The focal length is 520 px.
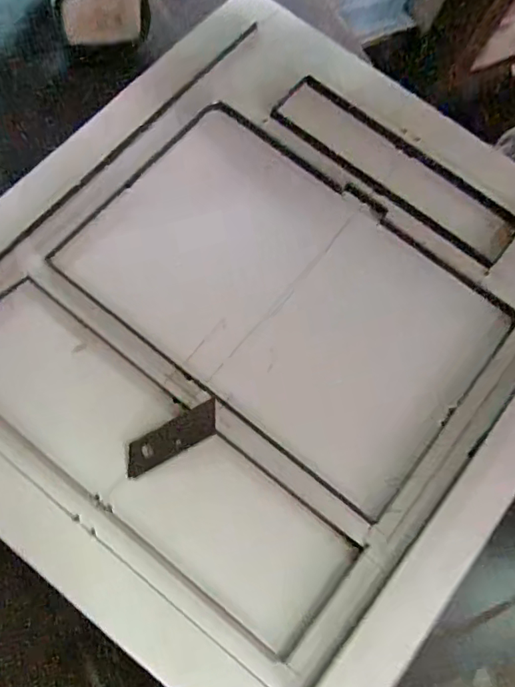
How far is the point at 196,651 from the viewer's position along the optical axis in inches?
8.32

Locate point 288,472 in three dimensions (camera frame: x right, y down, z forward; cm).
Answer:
(1.5, 6.6, 25.7)

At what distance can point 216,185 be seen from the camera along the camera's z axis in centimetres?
32.9

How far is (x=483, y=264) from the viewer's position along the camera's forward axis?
339 mm

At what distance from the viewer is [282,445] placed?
0.263 metres

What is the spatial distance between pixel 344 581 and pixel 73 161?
27.2 cm

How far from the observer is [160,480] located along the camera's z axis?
0.240 m

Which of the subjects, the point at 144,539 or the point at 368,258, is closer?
the point at 144,539

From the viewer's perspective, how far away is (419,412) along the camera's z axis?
28.9 cm

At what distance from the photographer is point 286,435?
10.46 inches

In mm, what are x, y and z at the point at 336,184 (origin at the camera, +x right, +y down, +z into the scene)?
(43, -90, 343)

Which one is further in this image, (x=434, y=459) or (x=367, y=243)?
(x=367, y=243)

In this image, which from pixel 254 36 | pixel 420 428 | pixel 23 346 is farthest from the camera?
pixel 254 36

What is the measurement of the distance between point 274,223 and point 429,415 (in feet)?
0.458

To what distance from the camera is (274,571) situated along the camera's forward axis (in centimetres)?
23.4

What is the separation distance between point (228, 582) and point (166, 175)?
0.232 metres

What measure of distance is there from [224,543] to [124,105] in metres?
0.263

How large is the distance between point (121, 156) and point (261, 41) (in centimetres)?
12.9

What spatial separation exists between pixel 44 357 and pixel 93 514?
0.086 m

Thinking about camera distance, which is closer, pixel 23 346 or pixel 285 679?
pixel 285 679

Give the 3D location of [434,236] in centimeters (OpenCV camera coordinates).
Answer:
(9.9, -5.7, 33.9)

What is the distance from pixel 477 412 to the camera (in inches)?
11.69

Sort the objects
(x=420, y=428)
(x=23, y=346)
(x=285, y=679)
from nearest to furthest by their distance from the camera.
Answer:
1. (x=285, y=679)
2. (x=23, y=346)
3. (x=420, y=428)
